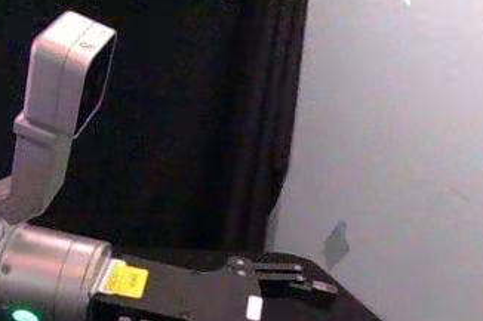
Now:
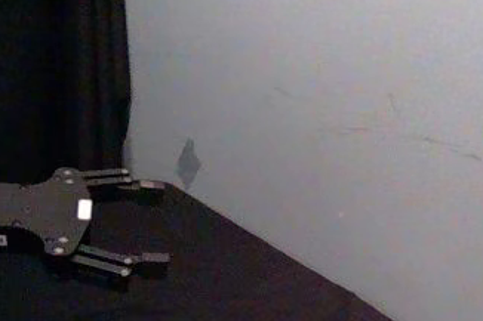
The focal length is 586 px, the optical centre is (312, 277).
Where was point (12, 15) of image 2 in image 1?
[193, 81]
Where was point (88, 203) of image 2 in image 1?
[258, 301]
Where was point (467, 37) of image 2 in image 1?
out of view
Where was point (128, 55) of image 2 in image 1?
[291, 128]
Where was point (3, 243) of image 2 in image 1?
out of view
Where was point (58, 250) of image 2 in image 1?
out of view
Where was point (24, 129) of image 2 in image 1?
[181, 187]
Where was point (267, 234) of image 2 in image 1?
out of view
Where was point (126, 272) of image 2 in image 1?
out of view
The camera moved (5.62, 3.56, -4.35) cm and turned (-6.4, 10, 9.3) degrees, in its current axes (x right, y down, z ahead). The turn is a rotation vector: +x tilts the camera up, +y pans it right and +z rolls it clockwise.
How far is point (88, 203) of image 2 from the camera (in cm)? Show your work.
In image 1: (258, 301)
Lens distortion: small
Without the rotation = (258, 301) rotated by (6.4, -10, -9.3) degrees = (152, 253)
Parallax in x = 152 - 88 = 64 px
Pixels from centre = 152 - 312 = -160 px
Depth = (focal length × move right - pixels from centre × move ahead) / parallax = (586 × 5.62 - (-160) × (-4.35)) / 64 = (3293.32 - 696) / 64 = 2597.32 / 64 = 40.6 cm
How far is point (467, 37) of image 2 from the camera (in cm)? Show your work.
In image 1: out of view, so can't triangulate
Depth ≈ 45.7 cm
